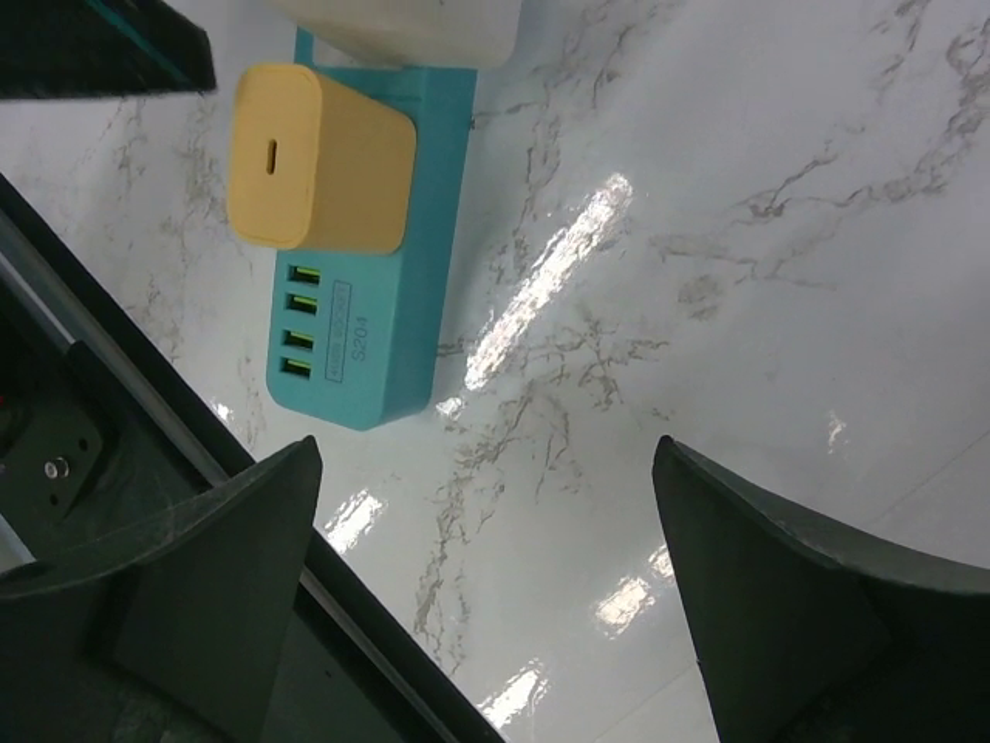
Prompt: Using a camera-centered coordinate system with x right, y down, z forward, where is the yellow plug, in inches?
Response: (-1.6, -2.0, 5.6)

Prompt: In inches, what is the displacement from the camera's optical center to the teal power strip? Use the axes x right, y down, z forward.
Response: (-1.7, -0.7, 7.5)

